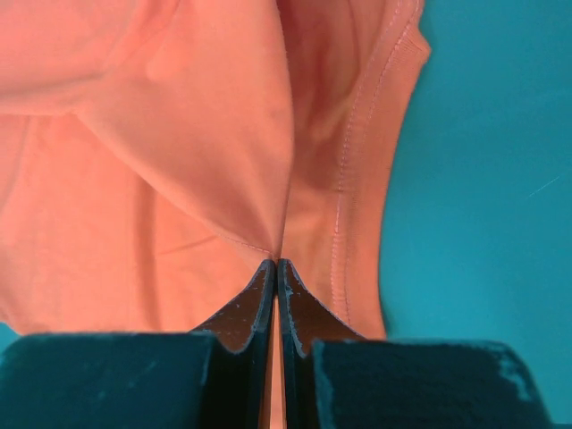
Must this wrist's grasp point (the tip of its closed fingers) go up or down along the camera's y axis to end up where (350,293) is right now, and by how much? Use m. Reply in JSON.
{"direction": "down", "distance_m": 0.028}

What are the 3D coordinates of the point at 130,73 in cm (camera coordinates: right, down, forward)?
(-10.4, -9.6, 23.1)

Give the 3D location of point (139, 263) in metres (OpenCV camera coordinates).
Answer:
(-0.121, 0.038, 0.289)

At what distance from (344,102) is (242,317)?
13.9 centimetres

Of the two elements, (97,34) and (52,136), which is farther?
(52,136)

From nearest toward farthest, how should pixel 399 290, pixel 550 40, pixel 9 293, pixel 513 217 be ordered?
pixel 550 40, pixel 513 217, pixel 399 290, pixel 9 293

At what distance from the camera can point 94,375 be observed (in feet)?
0.102

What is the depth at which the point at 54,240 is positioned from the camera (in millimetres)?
328

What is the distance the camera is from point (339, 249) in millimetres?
215

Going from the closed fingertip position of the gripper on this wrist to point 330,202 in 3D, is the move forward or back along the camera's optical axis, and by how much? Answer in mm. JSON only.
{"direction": "forward", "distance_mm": 59}

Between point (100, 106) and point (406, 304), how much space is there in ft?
0.786

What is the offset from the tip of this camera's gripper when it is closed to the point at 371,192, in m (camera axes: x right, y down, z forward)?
(0.053, -0.034, 0.052)

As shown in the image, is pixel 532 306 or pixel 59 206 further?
pixel 59 206

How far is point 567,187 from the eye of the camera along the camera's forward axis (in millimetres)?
166

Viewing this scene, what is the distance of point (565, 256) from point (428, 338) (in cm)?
8.6

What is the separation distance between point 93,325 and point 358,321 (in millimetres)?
273

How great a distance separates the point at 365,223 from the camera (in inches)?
8.18

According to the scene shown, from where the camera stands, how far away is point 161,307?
298 millimetres

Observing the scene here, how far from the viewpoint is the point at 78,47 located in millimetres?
244

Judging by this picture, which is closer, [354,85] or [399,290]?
[354,85]

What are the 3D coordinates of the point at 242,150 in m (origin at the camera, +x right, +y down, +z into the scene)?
(-0.024, -0.037, 0.196)

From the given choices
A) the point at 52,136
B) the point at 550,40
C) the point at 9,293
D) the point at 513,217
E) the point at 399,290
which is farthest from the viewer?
the point at 9,293

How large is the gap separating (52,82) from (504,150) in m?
0.304

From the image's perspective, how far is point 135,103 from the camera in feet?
0.747

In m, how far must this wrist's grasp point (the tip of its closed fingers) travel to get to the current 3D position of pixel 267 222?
0.030

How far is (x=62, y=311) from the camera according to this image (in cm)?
36.3

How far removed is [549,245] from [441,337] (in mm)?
80
